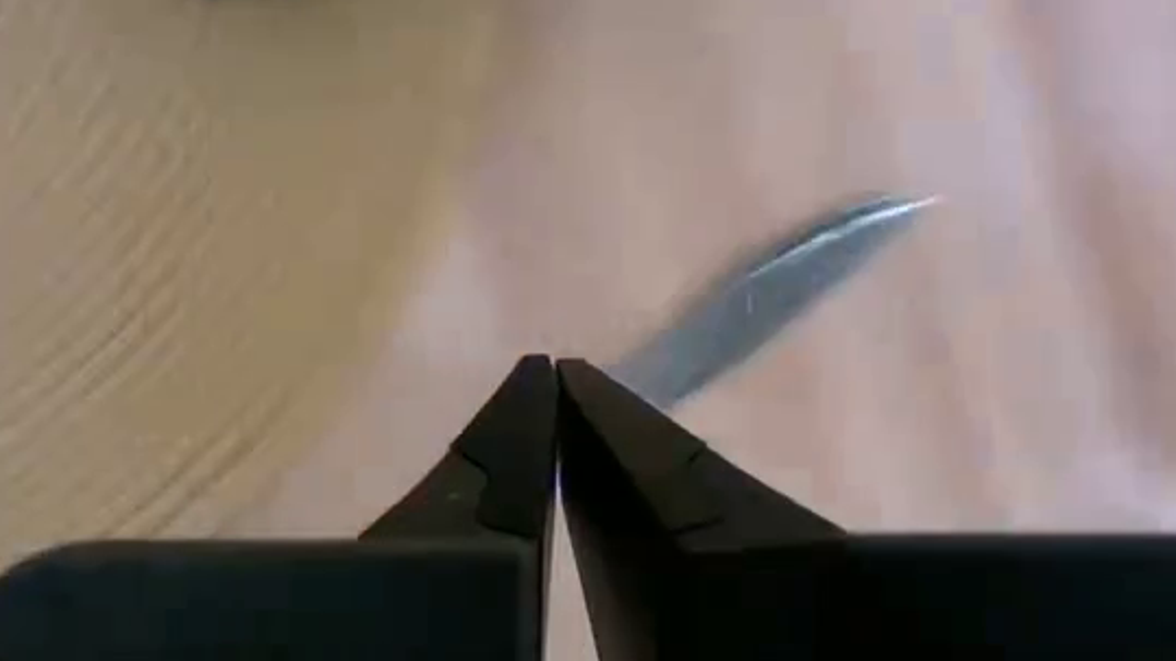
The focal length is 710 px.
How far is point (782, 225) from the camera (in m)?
0.21
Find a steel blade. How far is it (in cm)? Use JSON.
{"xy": [773, 291], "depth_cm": 20.2}
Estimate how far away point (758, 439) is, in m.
0.20
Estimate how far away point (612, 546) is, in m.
0.08
